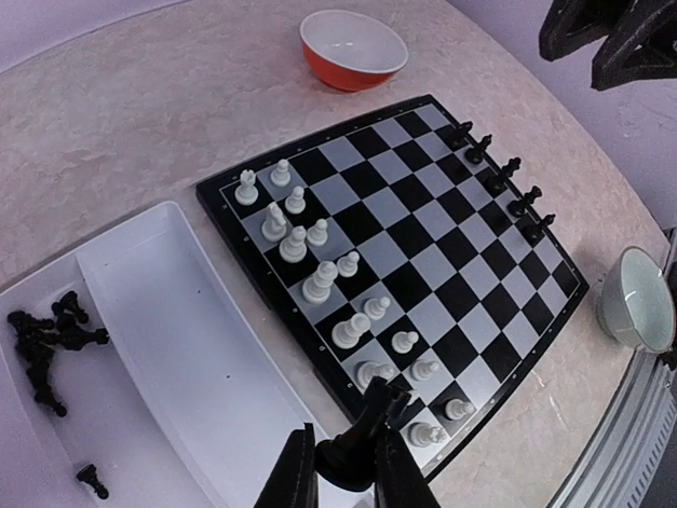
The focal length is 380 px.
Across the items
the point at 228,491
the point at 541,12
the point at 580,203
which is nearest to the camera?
the point at 228,491

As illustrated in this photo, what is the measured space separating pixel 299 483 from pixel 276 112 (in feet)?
1.130

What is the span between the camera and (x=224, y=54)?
375 mm

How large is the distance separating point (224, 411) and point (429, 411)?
14.2 centimetres

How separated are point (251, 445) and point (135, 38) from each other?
0.445 meters

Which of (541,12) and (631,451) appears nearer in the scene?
(631,451)

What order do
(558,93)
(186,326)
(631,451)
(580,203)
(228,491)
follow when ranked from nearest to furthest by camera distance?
1. (228,491)
2. (186,326)
3. (631,451)
4. (580,203)
5. (558,93)

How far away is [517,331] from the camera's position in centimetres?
30.0

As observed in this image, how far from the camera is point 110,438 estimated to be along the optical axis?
201mm

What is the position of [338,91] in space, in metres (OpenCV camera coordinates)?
(0.000, -0.177, 0.390)

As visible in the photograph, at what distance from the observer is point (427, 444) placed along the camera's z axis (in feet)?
0.774

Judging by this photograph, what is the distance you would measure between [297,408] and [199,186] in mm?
181

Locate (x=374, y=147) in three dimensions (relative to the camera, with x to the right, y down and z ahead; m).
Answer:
(0.033, -0.099, 0.344)

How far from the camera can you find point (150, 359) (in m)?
0.232

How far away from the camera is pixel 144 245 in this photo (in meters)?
0.263

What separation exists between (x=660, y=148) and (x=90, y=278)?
817 millimetres

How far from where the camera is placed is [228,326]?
0.257 m

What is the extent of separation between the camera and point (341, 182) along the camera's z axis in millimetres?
315

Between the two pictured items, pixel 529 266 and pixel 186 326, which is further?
pixel 529 266

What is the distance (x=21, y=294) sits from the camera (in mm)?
208

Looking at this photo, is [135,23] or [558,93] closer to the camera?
[135,23]

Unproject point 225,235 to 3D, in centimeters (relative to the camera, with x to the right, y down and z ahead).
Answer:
(-8.3, -1.4, 27.3)

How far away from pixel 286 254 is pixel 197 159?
127mm
